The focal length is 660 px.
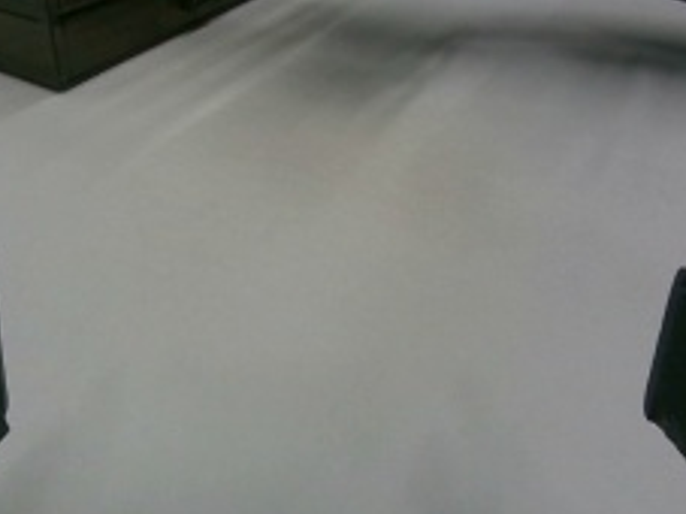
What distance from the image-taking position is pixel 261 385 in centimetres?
18.8

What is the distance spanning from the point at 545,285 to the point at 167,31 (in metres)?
0.257

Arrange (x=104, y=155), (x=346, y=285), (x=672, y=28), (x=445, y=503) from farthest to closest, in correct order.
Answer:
1. (x=672, y=28)
2. (x=104, y=155)
3. (x=346, y=285)
4. (x=445, y=503)

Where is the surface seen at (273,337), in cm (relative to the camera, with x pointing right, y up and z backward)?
(-2.2, -2.5, -20.3)

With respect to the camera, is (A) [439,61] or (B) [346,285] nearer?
(B) [346,285]

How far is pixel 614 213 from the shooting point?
0.930 ft

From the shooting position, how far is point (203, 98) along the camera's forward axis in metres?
0.324

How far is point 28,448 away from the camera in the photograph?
161 millimetres

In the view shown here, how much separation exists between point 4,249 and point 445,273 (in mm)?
156

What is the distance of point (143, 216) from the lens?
0.243m

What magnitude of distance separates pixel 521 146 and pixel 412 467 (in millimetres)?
192

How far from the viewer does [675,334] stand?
0.090 meters

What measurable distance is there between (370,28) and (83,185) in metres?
0.238

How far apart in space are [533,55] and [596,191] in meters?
0.149

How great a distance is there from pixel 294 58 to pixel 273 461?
26.5 cm

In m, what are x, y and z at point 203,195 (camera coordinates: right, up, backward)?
(-0.056, 0.025, -0.258)

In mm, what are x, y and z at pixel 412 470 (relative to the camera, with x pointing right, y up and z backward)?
(17, -55, -173)

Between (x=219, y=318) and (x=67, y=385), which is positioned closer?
(x=67, y=385)

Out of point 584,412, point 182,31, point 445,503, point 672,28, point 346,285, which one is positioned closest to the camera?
point 445,503

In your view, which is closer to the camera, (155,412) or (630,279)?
(155,412)

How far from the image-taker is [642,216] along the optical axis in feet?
0.929

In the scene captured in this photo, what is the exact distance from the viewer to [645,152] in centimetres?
32.8

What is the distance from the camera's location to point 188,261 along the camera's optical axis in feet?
0.740
